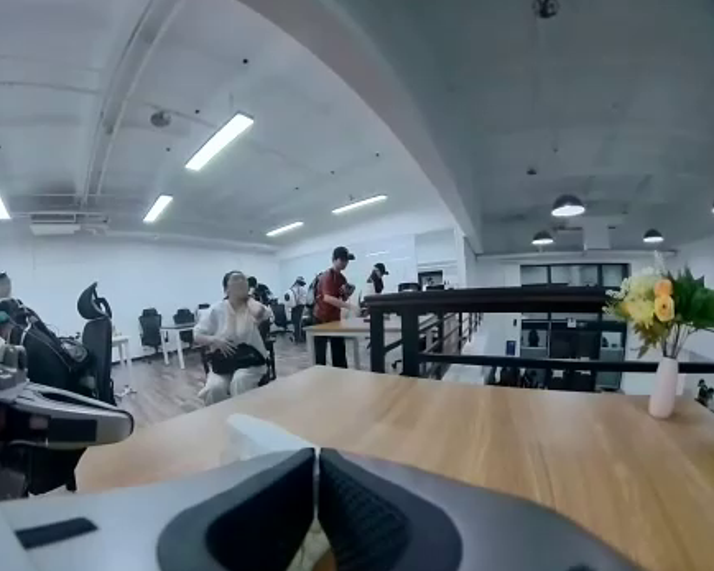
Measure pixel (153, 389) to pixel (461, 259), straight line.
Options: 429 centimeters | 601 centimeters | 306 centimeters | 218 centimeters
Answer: 601 centimeters
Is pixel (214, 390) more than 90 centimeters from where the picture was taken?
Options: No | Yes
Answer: Yes
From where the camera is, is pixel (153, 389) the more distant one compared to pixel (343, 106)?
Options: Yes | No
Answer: No
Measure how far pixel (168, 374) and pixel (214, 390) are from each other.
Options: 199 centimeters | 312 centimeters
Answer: 312 centimeters
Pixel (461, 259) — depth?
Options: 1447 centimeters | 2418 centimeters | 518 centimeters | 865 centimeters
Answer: 518 centimeters
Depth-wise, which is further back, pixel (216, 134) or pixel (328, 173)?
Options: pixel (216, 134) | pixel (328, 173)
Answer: pixel (328, 173)
